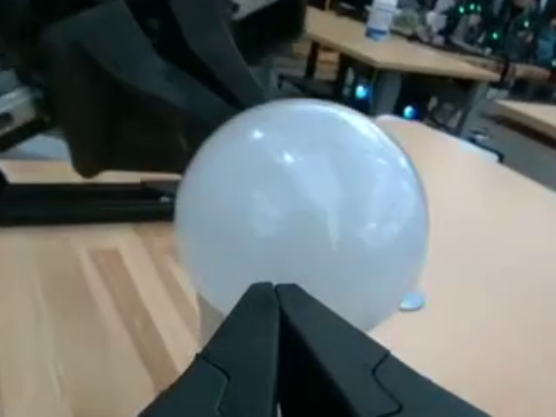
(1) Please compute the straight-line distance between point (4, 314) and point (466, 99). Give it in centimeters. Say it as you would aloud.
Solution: Two hundred ninety-eight centimetres.
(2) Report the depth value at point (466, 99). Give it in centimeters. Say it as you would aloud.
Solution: Three hundred ten centimetres.
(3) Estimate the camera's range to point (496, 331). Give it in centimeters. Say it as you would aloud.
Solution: Sixty-three centimetres.
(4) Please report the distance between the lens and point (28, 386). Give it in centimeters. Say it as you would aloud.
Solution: Forty centimetres.
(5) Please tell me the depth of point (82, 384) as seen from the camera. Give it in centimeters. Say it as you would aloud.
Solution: Forty-two centimetres.
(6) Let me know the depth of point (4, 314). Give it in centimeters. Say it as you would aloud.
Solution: Forty-six centimetres.
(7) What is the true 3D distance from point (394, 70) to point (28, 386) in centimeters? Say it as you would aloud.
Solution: Two hundred forty-five centimetres.
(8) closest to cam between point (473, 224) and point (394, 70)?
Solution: Point (473, 224).
